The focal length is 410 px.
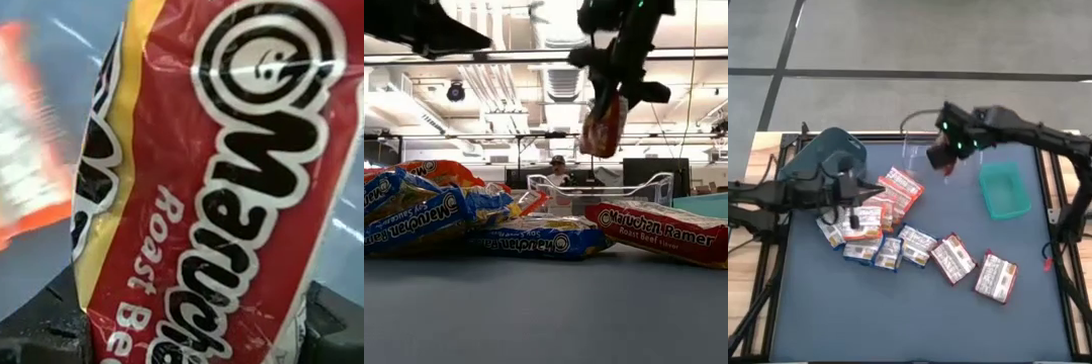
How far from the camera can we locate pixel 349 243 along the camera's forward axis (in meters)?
0.29

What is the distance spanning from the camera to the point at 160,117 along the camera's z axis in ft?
0.21

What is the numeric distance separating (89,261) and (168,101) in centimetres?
3.1

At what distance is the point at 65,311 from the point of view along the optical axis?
0.06 metres

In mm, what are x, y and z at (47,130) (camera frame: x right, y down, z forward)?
(-90, -34, 269)

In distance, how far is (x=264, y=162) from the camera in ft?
0.20

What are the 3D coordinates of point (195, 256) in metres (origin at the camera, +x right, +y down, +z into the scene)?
(0.002, 0.012, 0.065)

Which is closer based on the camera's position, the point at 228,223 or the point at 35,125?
the point at 228,223

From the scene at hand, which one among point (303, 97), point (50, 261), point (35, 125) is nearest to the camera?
point (303, 97)

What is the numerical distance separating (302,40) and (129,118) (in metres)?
0.03

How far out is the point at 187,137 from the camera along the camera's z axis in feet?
0.21

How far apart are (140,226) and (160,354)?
0.073 ft

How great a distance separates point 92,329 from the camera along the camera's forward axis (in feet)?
0.21

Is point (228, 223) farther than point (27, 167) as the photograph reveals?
No

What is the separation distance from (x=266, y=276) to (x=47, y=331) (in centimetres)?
3.3

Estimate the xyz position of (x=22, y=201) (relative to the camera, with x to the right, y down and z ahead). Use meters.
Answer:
(-0.109, 0.013, 0.273)

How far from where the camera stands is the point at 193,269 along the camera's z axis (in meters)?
0.07

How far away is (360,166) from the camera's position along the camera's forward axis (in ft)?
0.94

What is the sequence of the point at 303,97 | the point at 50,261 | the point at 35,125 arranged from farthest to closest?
the point at 50,261, the point at 35,125, the point at 303,97

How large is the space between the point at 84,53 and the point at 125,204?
258mm

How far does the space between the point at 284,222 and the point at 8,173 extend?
0.25 meters

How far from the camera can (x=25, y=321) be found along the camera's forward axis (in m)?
0.06

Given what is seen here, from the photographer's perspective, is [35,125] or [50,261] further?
[50,261]
